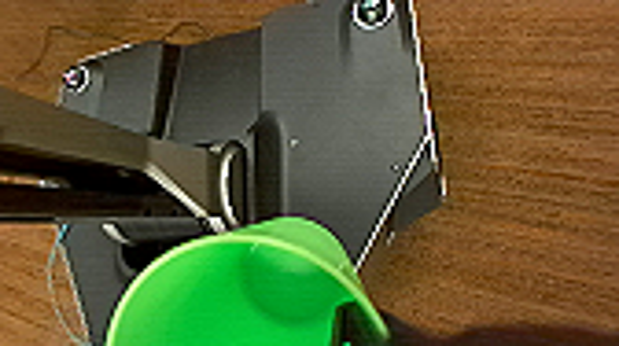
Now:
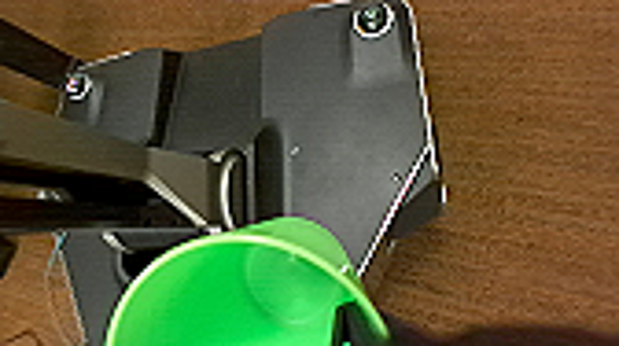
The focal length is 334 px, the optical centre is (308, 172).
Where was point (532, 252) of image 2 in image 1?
[530, 245]
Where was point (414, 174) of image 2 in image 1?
[414, 163]
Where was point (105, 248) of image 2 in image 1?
[106, 241]
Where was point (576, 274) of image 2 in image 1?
[573, 266]
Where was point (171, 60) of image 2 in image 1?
[171, 53]
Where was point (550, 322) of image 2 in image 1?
[547, 314]
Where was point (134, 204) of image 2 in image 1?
[135, 194]
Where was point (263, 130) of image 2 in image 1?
[263, 123]
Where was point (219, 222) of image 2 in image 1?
[219, 214]
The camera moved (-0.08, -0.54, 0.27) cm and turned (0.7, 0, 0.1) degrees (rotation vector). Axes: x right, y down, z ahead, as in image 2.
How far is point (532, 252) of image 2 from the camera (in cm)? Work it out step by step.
Match in image 1: (530, 245)
Lens distortion: small
Corrected for the turn = (530, 245) rotated by (-0.7, 0, -0.1) degrees = (531, 249)
Disparity in y = 249 - 252 = -3 px, too small to triangulate
Depth by eye ≈ 61.9 cm
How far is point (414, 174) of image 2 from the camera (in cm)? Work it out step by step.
Match in image 1: (414, 163)
Lens distortion: small
Corrected for the turn = (414, 163) rotated by (-0.7, 0, -0.1) degrees = (414, 167)
Disparity in y = 167 - 174 = -7 px, too small to triangulate
Depth by eye ≈ 40.0 cm
